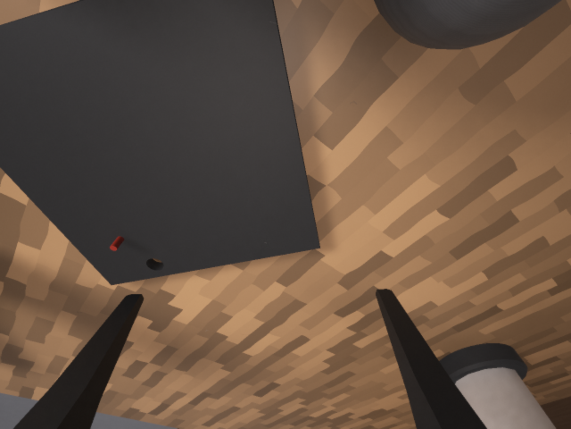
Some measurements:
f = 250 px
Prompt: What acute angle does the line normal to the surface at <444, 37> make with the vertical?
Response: 68°

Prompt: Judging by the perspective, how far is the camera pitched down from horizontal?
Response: 55°

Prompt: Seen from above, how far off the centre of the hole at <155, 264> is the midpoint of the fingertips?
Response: 9.0cm

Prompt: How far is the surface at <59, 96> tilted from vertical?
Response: 90°

